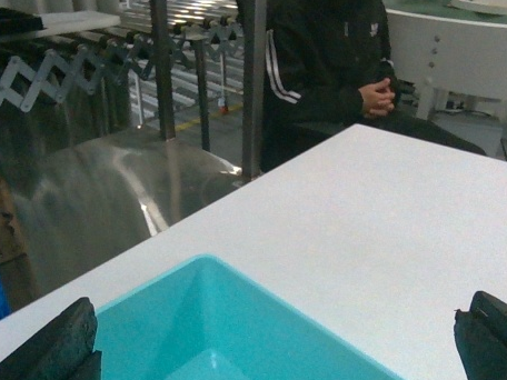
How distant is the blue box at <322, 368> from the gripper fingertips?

227 millimetres

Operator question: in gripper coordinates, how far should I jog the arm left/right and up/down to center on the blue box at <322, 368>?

46 millimetres to the right; 181 millimetres down

